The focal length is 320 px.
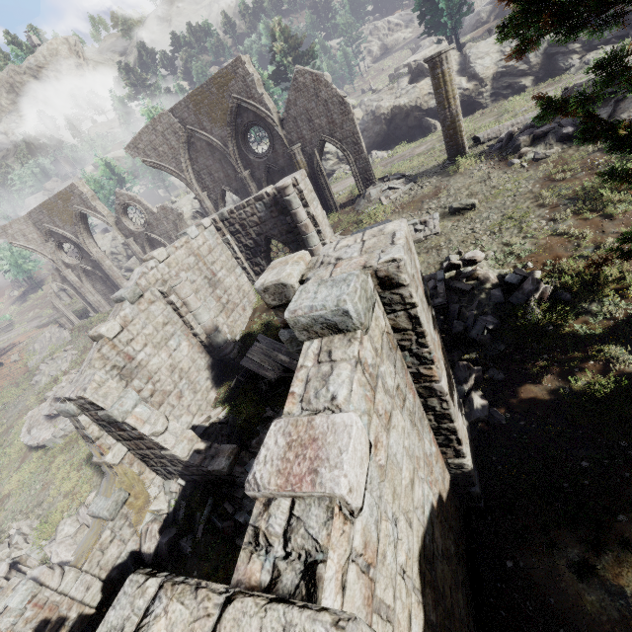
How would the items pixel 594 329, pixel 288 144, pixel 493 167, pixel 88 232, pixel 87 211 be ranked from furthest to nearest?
pixel 88 232 > pixel 87 211 > pixel 288 144 > pixel 493 167 > pixel 594 329

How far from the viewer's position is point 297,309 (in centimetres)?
309

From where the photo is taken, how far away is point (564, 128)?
12.6 metres

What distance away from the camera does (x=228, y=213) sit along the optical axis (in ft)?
50.1

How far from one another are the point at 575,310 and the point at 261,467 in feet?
30.6

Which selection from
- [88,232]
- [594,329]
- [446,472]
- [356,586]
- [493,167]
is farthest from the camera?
[88,232]

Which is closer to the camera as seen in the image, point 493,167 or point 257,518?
point 257,518

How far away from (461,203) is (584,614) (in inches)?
496

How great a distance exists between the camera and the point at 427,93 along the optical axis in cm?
2620

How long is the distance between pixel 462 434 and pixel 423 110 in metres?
29.0

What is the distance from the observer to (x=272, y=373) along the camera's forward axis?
12117mm

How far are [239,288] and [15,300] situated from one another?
69.2 m

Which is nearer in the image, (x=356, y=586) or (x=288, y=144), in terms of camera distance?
(x=356, y=586)

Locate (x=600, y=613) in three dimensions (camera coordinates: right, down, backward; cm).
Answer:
(435, 455, -483)

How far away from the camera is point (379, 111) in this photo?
27.9m

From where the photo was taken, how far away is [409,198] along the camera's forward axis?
16.4 metres

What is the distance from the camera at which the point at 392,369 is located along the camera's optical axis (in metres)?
3.72

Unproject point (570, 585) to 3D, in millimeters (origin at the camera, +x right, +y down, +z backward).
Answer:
(4162, 4404, -5172)

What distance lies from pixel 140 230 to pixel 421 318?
86.9ft

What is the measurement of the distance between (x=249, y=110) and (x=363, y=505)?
70.4ft

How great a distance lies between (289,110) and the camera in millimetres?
17734

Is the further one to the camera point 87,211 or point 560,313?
point 87,211

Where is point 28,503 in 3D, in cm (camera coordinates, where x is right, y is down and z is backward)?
(-1355, 881, -1488)
